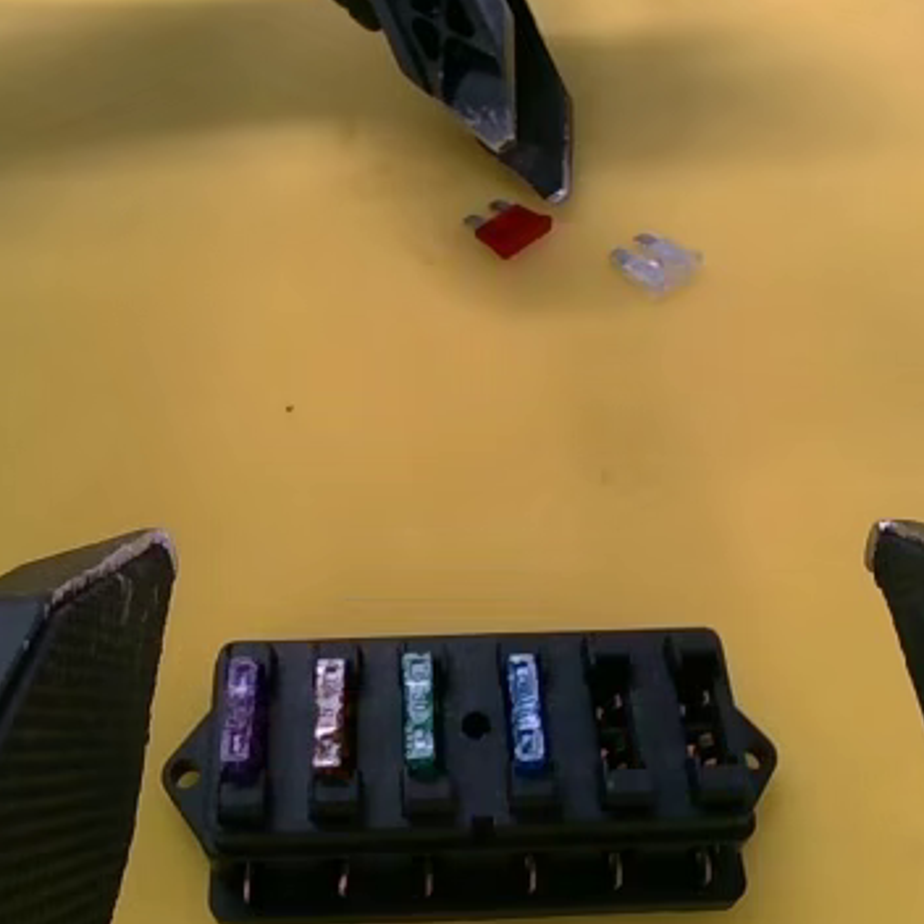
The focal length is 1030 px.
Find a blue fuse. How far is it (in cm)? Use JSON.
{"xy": [528, 744], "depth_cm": 17.8}
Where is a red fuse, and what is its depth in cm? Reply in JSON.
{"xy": [513, 227], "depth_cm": 27.9}
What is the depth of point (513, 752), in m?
0.179
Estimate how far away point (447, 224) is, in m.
0.282
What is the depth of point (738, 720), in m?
0.181
